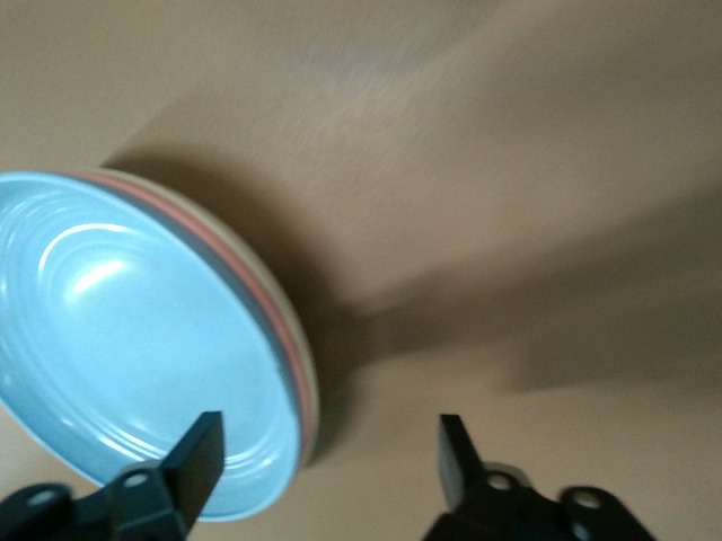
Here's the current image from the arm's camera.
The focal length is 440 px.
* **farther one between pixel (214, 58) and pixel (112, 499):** pixel (214, 58)
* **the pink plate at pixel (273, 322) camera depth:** 17 centimetres
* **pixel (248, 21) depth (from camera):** 16 centimetres
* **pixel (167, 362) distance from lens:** 22 centimetres
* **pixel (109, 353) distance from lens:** 23 centimetres
